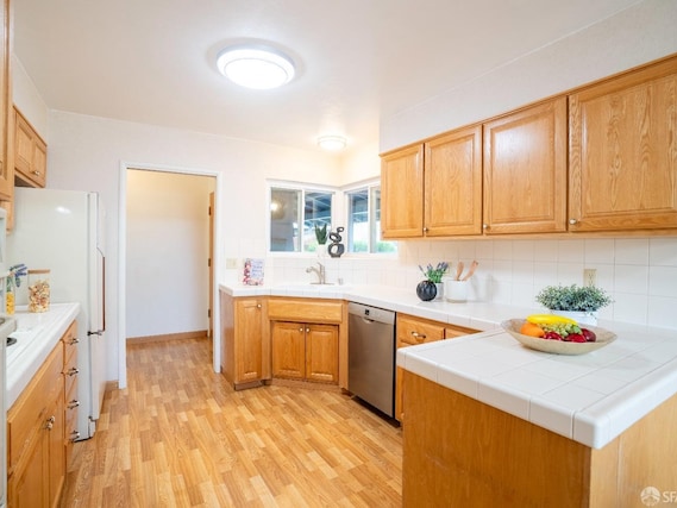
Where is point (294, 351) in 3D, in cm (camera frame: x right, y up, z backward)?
(-40, -88, -308)

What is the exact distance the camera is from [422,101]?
259 cm

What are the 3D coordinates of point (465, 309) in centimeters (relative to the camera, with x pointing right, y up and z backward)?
(80, -35, -215)

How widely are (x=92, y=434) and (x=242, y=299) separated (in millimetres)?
1352

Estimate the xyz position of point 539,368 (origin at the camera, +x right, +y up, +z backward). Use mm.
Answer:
(623, -354, -1056)

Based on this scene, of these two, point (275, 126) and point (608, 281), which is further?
point (275, 126)

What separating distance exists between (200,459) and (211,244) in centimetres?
305

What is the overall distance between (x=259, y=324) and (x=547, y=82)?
8.98ft

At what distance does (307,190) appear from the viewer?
13.2ft

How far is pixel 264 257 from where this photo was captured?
3.67m

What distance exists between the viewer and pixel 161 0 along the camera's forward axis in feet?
5.11

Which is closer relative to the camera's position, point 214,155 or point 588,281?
point 588,281

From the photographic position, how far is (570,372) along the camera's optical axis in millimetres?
1020

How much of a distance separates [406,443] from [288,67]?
2.05 meters

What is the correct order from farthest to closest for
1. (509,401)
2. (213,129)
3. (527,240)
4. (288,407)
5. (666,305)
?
(213,129)
(288,407)
(527,240)
(666,305)
(509,401)

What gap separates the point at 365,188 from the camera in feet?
12.7

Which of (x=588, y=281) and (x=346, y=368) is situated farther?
(x=346, y=368)

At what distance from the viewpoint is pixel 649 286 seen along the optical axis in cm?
172

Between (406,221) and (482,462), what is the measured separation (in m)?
1.94

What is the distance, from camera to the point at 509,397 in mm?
886

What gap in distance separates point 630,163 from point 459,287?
1189 mm

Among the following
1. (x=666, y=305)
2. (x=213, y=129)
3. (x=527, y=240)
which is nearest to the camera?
(x=666, y=305)

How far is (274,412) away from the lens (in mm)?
2651
